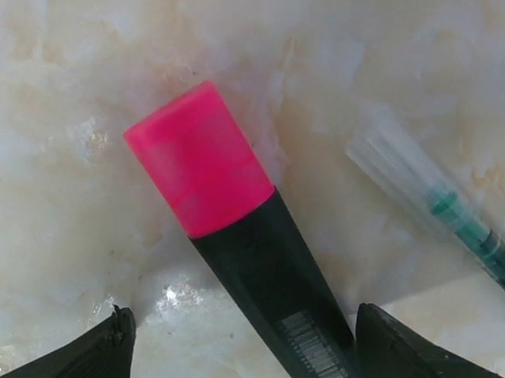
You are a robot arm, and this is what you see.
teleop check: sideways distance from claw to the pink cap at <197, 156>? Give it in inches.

0.5 to the left

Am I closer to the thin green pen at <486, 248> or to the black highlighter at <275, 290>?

black highlighter

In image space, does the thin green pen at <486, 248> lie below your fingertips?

no

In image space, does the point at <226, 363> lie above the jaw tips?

no

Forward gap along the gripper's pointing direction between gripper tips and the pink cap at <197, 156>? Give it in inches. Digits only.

0.4

